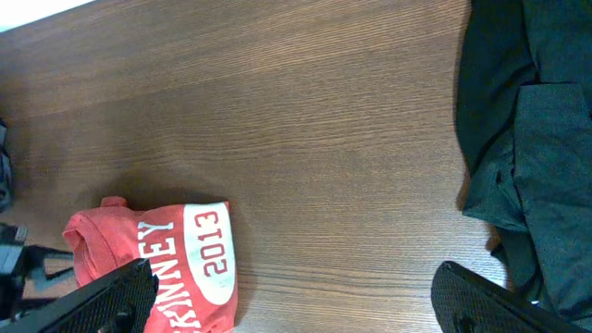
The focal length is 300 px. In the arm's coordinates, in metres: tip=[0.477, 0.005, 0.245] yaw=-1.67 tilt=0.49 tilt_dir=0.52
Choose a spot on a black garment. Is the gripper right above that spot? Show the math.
Black garment: pixel (524, 77)
Going straight down, the gripper lands at: (361, 189)
Offset right in the picture: about 0.148 m
Offset up in the picture: about 0.111 m
Picture right, in the arm's axes = (cos(yaw), sin(yaw)) = (cos(-1.67), sin(-1.67)) = (-0.099, -0.995)
Picture up, in the arm's axes = (-sin(yaw), cos(yaw)) = (0.995, -0.099)
Move = offset right * picture right + offset up * picture up = 0.148 * (-0.099, -0.995) + 0.111 * (0.995, -0.099) = (0.096, -0.158) m
New position = tip + move = (0.477, 0.005) + (0.096, -0.158) = (0.573, -0.153) m
Length of the move = sqrt(0.096^2 + (-0.158)^2) = 0.185 m
Lined up (within 0.02 m)? 0.185 >= 0.02, so no
